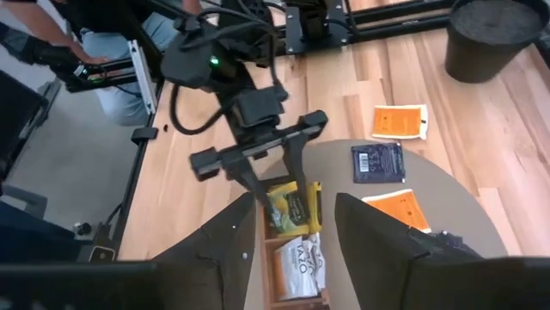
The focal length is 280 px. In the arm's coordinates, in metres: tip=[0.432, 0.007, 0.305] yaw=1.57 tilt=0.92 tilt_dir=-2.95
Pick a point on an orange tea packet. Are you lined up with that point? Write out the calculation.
Orange tea packet: pixel (400, 120)
Where the gripper would land if it went straight down: (337, 288)
Gap right in the image ≈ 0.131 m
Gap up in the image ≈ 0.248 m
Image right, in the arm's axes = (cos(yaw), sin(yaw)) = (cos(1.57), sin(1.57)) = (0.001, 1.000)
Image up, in the arm's axes = (-sin(yaw), cos(yaw)) = (-1.000, 0.001)
Move = gap right × image right + gap up × image up = 0.131 × (0.001, 1.000) + 0.248 × (-1.000, 0.001) = (-0.248, 0.131) m
New position = tip + move = (0.432, 0.007) + (-0.248, 0.131) = (0.184, 0.138) m
Distance to move = √((-0.248)² + 0.131²) = 0.280 m
Lined up (within 0.02 m)? 0.280 ≥ 0.02, so no
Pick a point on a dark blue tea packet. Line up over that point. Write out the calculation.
Dark blue tea packet: pixel (379, 164)
Where the gripper would land if it went straight down: (337, 288)
Gap right in the image ≈ 0.084 m
Gap up in the image ≈ 0.172 m
Image right, in the arm's axes = (cos(yaw), sin(yaw)) = (cos(1.57), sin(1.57)) = (0.001, 1.000)
Image up, in the arm's axes = (-sin(yaw), cos(yaw)) = (-1.000, 0.001)
Move = gap right × image right + gap up × image up = 0.084 × (0.001, 1.000) + 0.172 × (-1.000, 0.001) = (-0.172, 0.084) m
New position = tip + move = (0.432, 0.007) + (-0.172, 0.084) = (0.260, 0.091) m
Distance to move = √((-0.172)² + 0.084²) = 0.191 m
Lined up before moving (within 0.02 m)? 0.191 ≥ 0.02, so no
